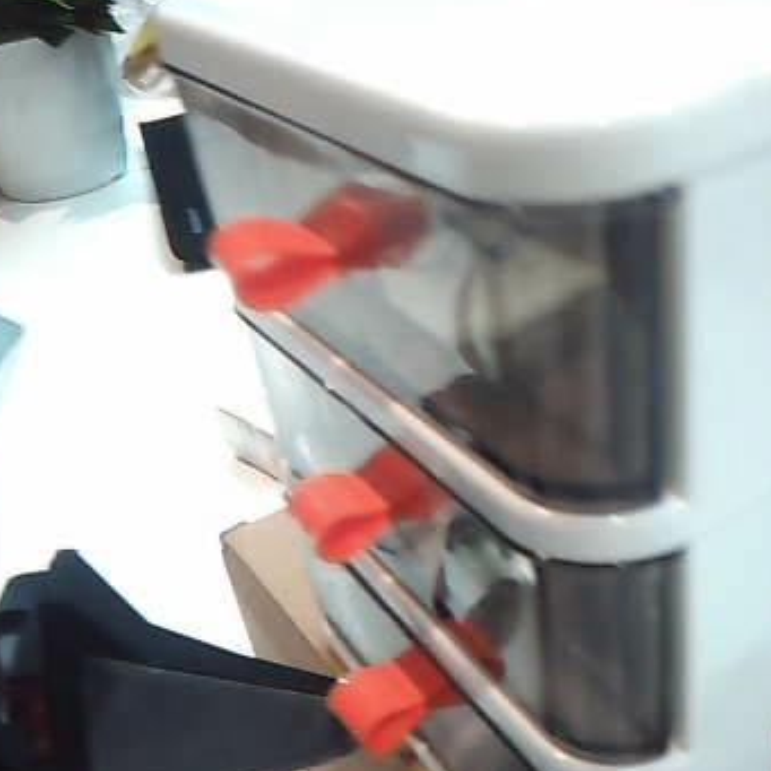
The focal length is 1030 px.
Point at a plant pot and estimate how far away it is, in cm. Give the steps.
Location: (37, 105)
Edges: (17, 40), (35, 200)
Apparent span = sqrt((35 - 17)^2 + (200 - 40)^2) = 161 px
True span ≈ 14.0 cm
Distance from the camera = focal length * true span / apparent span = 1030 * 14.0 / 161 = 89.6 cm
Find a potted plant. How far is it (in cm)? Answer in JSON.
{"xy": [7, 12], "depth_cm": 82.2}
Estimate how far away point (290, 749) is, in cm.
23.5
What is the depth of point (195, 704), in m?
0.228
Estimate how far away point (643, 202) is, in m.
0.108
